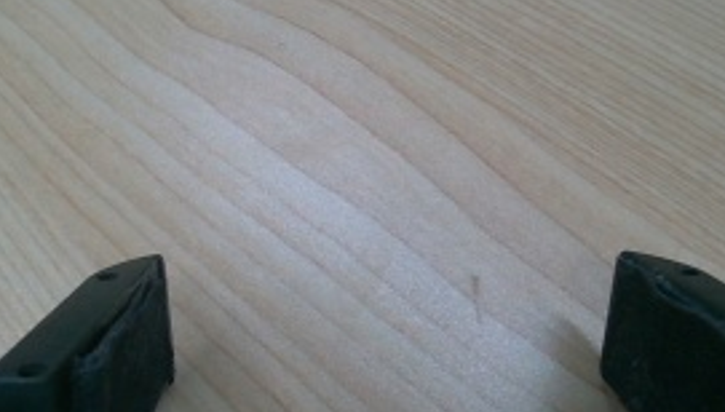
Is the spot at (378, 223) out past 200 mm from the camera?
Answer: no
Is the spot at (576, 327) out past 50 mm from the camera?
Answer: yes
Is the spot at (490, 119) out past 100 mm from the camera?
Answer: yes
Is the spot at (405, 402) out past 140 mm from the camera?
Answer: no
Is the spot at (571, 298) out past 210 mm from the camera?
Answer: no
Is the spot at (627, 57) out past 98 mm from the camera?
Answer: yes
